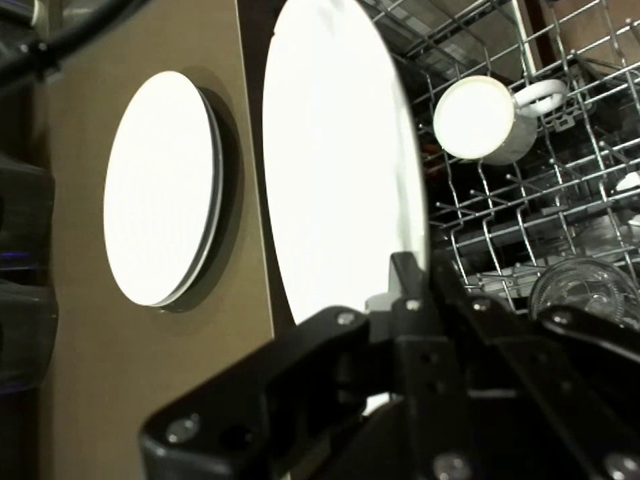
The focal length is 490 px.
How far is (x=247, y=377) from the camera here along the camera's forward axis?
0.100 metres

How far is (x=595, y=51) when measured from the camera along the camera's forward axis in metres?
0.554

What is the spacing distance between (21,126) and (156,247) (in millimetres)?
617

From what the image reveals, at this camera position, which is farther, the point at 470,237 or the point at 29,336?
the point at 29,336

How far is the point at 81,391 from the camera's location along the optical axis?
585 millimetres

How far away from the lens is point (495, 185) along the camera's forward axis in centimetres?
57.7

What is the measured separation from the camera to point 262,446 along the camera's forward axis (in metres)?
0.086

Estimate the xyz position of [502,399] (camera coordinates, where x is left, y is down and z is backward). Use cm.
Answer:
(-3.6, 3.2, -9.5)

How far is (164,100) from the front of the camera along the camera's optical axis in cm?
42.8

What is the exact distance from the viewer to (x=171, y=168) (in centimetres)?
41.2

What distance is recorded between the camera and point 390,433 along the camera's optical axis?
86mm

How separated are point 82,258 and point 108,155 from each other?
138mm

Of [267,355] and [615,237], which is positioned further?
[615,237]

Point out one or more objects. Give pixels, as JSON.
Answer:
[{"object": "white plate", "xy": [342, 167]}]

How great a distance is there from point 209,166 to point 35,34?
2.296 ft

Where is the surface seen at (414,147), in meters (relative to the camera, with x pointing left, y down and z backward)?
(-0.031, -0.031, -0.161)

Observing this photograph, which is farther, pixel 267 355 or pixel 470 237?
pixel 470 237
